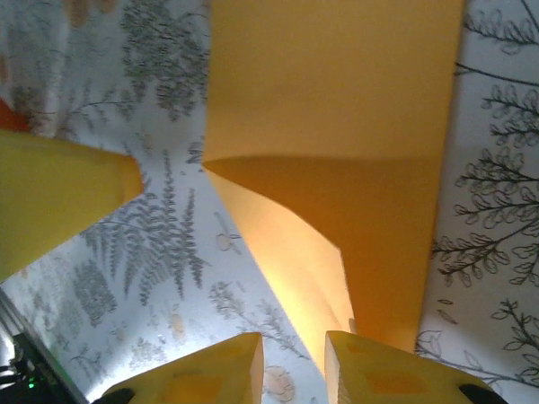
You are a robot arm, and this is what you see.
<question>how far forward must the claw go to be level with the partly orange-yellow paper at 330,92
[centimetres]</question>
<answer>Still 5.0 centimetres.</answer>
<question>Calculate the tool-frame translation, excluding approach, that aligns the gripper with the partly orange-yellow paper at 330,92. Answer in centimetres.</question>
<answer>Move 1.2 centimetres right and 6.0 centimetres up.</answer>
